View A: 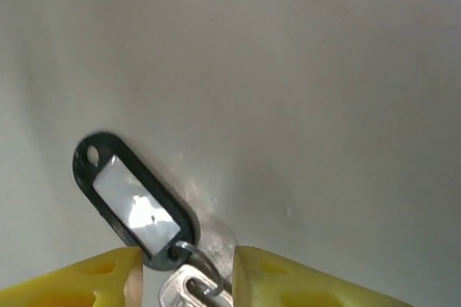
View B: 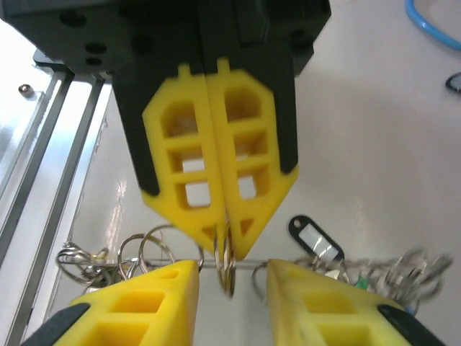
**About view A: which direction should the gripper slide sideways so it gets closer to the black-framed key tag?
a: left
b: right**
a

